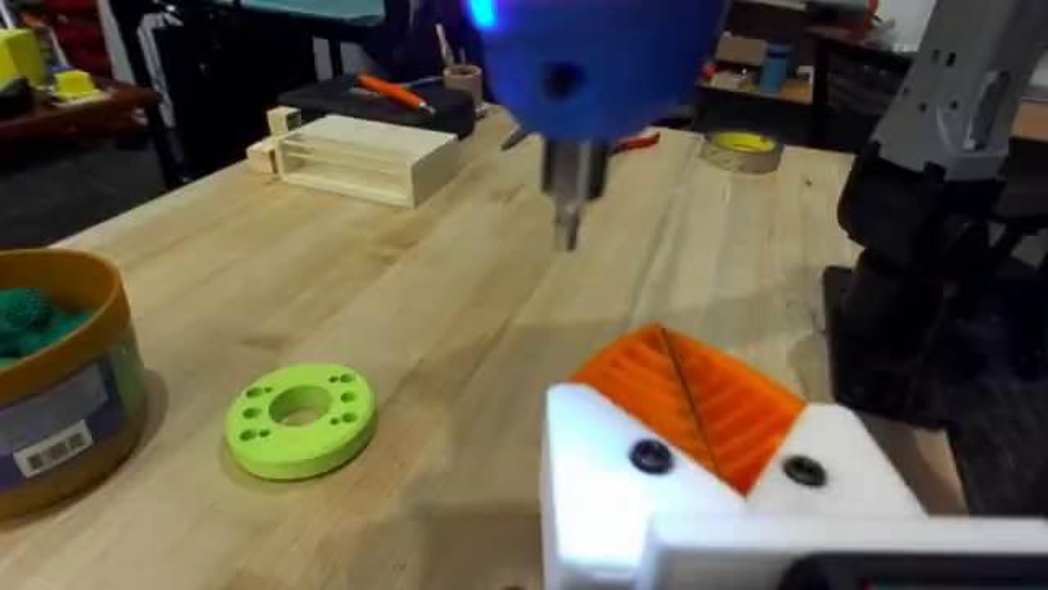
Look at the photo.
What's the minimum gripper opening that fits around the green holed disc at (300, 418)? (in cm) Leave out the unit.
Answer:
8.6
